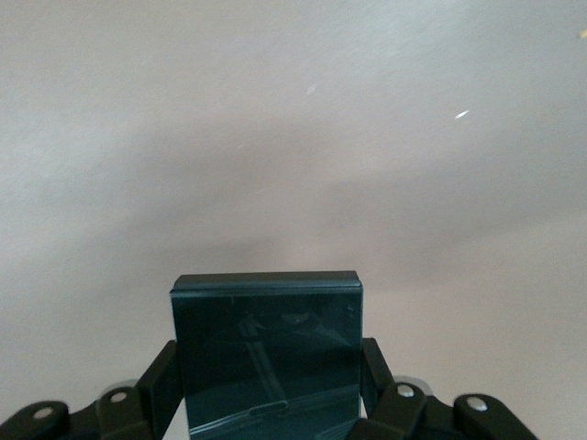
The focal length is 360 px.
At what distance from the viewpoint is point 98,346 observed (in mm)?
285

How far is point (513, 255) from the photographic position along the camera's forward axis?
0.867 ft

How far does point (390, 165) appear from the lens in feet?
0.787

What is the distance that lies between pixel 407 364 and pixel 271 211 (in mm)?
175

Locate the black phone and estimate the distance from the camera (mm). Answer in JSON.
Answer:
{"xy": [266, 357], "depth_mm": 134}

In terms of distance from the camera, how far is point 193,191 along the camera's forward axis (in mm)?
244

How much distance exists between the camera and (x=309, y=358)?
135mm

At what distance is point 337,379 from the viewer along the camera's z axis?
13.7cm

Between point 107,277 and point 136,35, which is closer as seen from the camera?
point 136,35

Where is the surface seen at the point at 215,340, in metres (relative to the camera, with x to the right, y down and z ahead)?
(-0.030, 0.045, 0.132)

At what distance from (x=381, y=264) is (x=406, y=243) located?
0.024 metres

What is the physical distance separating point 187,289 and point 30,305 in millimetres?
221

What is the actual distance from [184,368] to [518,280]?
254 mm

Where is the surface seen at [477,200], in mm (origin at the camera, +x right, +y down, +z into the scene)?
(128, -15, 249)

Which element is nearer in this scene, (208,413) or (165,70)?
(208,413)

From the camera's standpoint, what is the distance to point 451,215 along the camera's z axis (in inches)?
9.95

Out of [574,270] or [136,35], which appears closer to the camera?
[136,35]

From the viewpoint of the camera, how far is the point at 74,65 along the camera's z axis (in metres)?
0.216
